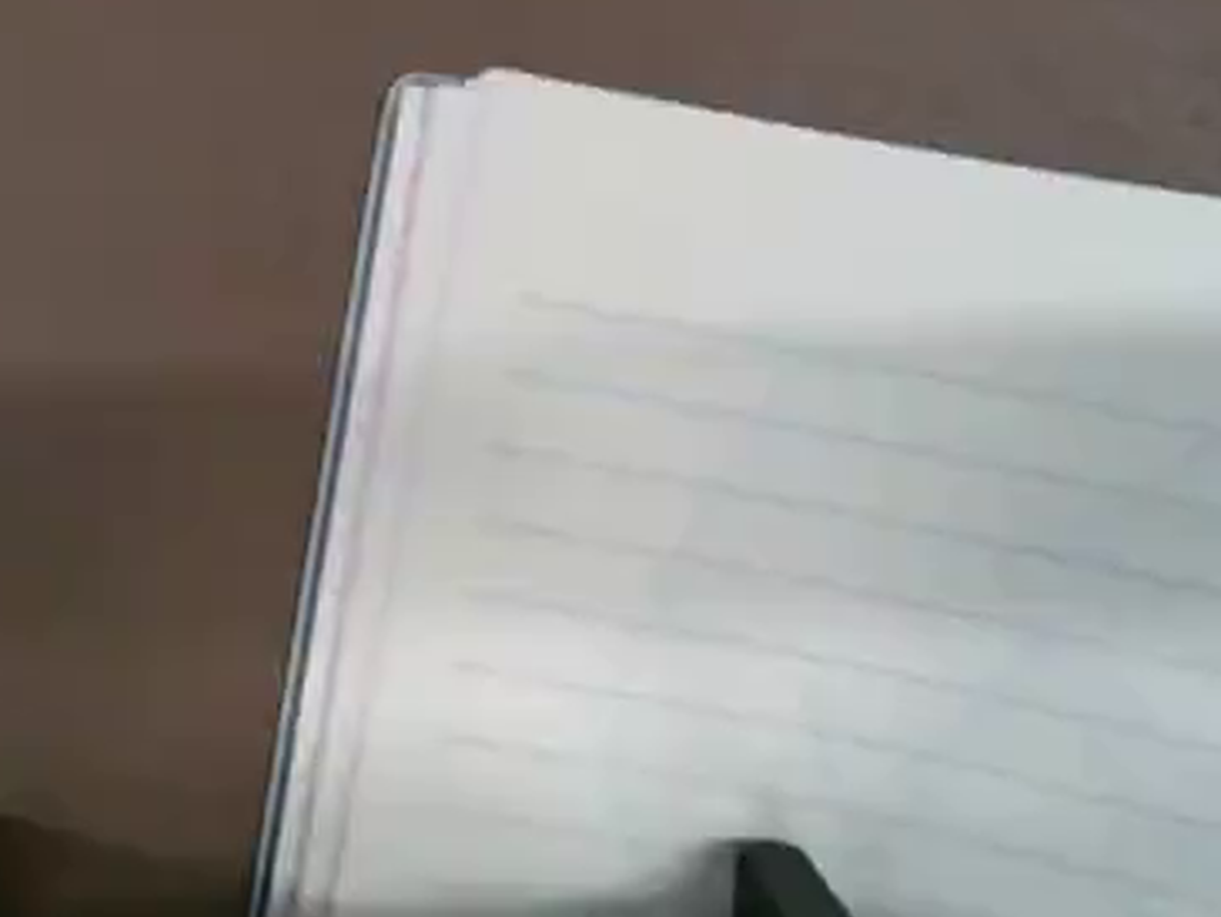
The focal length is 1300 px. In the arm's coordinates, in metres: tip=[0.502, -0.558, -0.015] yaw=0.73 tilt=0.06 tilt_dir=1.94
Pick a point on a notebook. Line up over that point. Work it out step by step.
Notebook: at (995, 533)
Going straight down, the gripper lands at: (362, 847)
Error right in the picture ~ 0.067 m
Error up in the picture ~ 0.041 m
Picture right, in the arm's axes = (cos(yaw), sin(yaw)) = (cos(0.73), sin(0.73)) = (0.745, 0.667)
Picture up, in the arm's axes = (-sin(yaw), cos(yaw)) = (-0.667, 0.745)
Move = error right * picture right + error up * picture up = 0.067 * (0.745, 0.667) + 0.041 * (-0.667, 0.745) = (0.023, 0.075) m
New position = tip + move = (0.502, -0.558) + (0.023, 0.075) = (0.525, -0.483) m
Length of the move = sqrt(0.023**2 + 0.075**2) = 0.078 m
Already lined up (within 0.02 m)? 0.078 >= 0.02, so no
